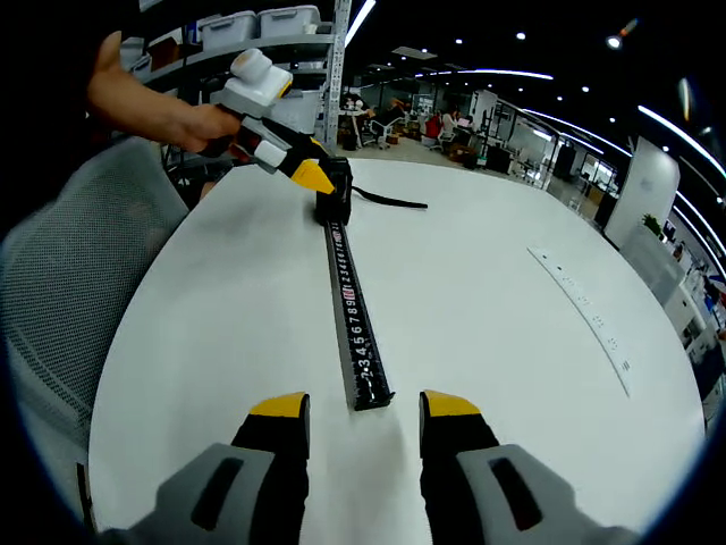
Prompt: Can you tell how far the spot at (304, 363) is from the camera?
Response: Maybe 16.7 centimetres.

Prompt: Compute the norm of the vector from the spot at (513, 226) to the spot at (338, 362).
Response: The distance is about 41.9 centimetres.

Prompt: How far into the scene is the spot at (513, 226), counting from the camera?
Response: Roughly 40.1 centimetres.

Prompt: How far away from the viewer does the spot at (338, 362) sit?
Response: 17.2 centimetres.

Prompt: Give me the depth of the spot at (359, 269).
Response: Its depth is about 25.4 centimetres.

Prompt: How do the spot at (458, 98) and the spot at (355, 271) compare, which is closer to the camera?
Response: The spot at (355, 271), by the look of it.

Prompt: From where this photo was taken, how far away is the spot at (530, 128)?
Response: Approximately 406.0 centimetres.

